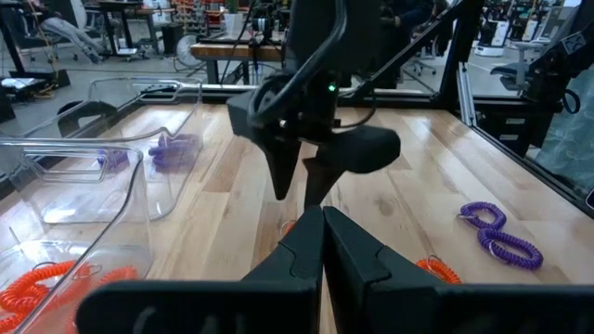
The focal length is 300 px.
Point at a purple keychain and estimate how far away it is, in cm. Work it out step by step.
Location: (489, 235)
Edge pixels: (468, 204), (530, 269)
Span in the image = sqrt((530 - 468)^2 + (269 - 204)^2) = 90 px
Real span: about 10.0 cm
Distance = focal length * real span / span in the image = 300 * 10.0 / 90 = 33.3 cm
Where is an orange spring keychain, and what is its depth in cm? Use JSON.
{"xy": [438, 267], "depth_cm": 27.3}
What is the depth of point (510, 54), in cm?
320.3
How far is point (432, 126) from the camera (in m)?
0.615
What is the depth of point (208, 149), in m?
0.495
